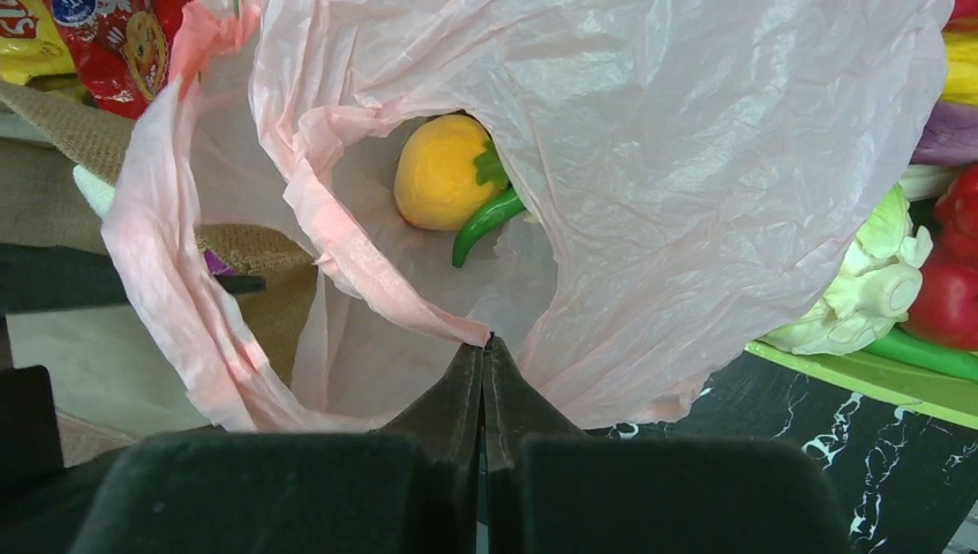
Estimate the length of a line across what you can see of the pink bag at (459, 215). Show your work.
Real size ≈ 23.6 cm
Endpoints: (108, 215), (867, 215)
Size in pixels = 867 − 108 = 759 px
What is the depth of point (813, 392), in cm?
40.9
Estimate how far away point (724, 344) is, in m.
0.177
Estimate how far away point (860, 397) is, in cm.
40.2
